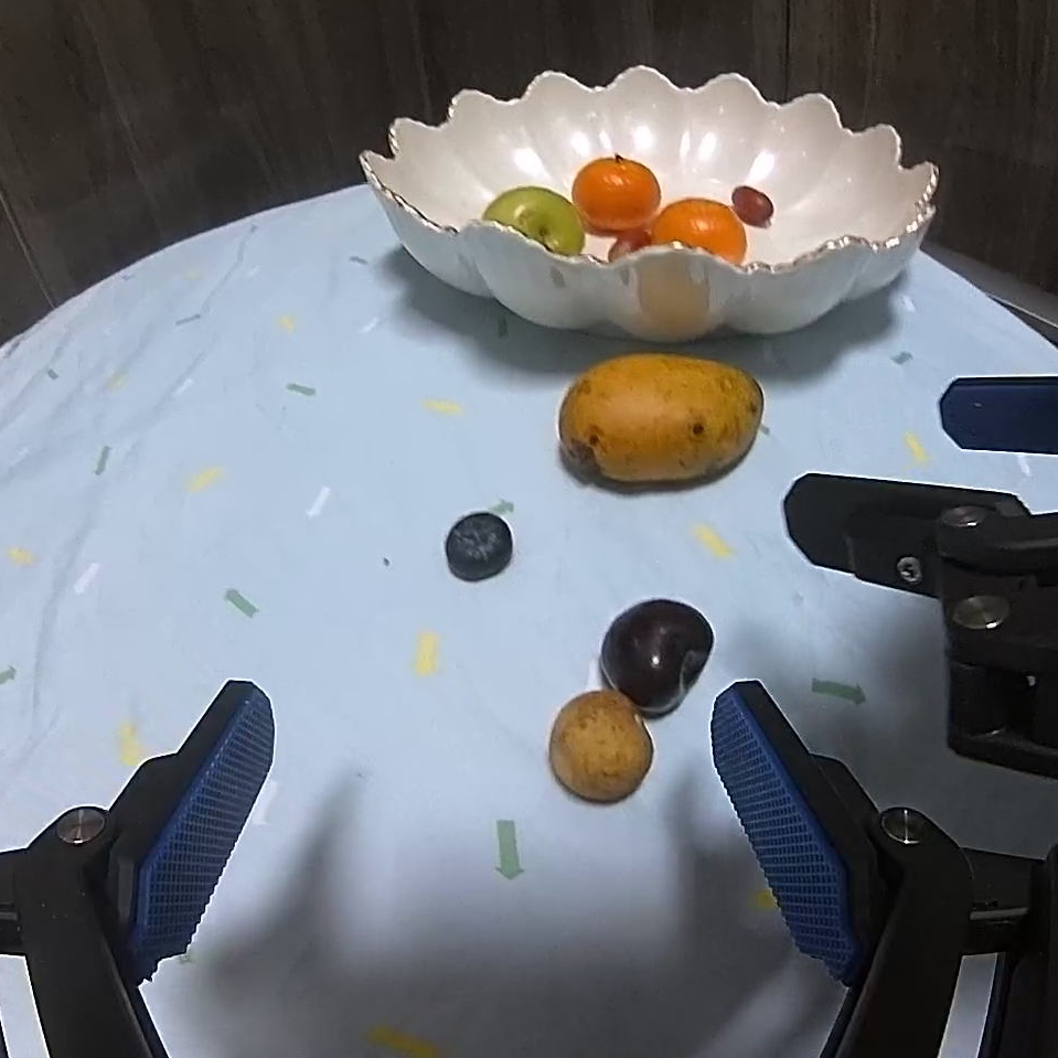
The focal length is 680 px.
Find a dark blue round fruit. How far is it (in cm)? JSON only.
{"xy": [478, 548], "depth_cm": 20.7}
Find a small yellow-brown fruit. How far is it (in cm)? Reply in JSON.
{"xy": [600, 748], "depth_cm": 14.7}
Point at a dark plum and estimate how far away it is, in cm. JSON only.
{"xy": [655, 648], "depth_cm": 16.3}
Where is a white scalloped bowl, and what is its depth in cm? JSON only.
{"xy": [852, 215], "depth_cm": 30.2}
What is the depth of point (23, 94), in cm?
33.4
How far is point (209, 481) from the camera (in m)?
0.254
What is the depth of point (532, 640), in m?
0.192
